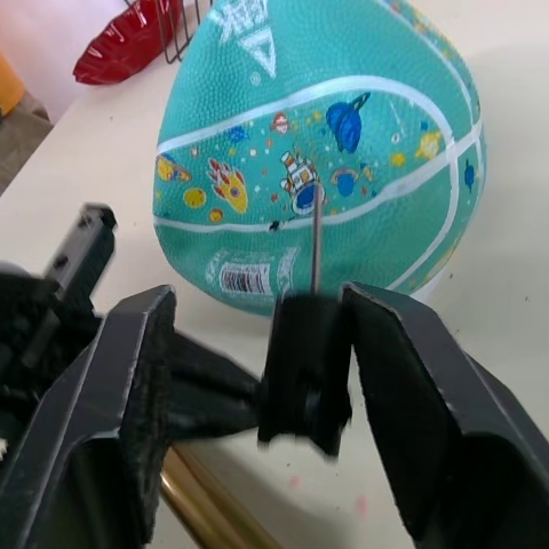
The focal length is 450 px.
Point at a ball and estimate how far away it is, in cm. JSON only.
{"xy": [328, 136], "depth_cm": 18.8}
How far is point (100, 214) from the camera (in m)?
0.191
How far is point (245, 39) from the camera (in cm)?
22.5
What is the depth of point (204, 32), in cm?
23.5
